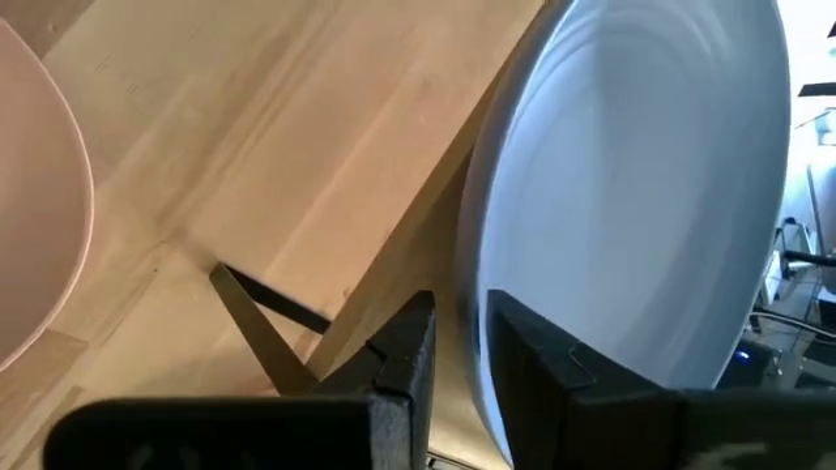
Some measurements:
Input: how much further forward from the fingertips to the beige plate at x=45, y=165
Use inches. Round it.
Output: roughly 3in
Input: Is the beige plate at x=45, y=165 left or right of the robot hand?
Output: left
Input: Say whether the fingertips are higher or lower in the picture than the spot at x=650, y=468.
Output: higher
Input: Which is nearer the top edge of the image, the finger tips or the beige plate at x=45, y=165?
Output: the beige plate at x=45, y=165
